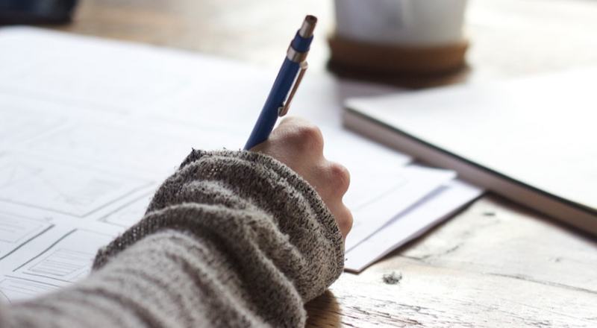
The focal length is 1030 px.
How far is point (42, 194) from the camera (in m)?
0.595
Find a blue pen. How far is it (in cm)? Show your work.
Position in the image: (284, 83)
Endpoints: (247, 149), (314, 16)
Size in pixels = √((314 - 247)² + (149 - 16)²) = 149 px
True size ≈ 7.5 cm
Distance = focal length × true size / size in pixels = 1030 × 7.5 / 149 = 51.8 cm
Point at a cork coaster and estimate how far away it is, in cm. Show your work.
Position in the image: (398, 62)
Endpoints: (329, 60), (466, 67)
Size in pixels = √((466 - 329)² + (67 - 60)²) = 137 px
True size ≈ 11.6 cm
Distance = focal length × true size / size in pixels = 1030 × 11.6 / 137 = 87.2 cm
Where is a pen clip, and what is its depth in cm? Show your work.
Position in the image: (292, 91)
Endpoints: (280, 116), (306, 61)
Size in pixels = √((306 - 280)² + (116 - 61)²) = 61 px
True size ≈ 3.1 cm
Distance = focal length × true size / size in pixels = 1030 × 3.1 / 61 = 52.3 cm
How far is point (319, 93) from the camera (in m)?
0.809
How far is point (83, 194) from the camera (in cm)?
59.9
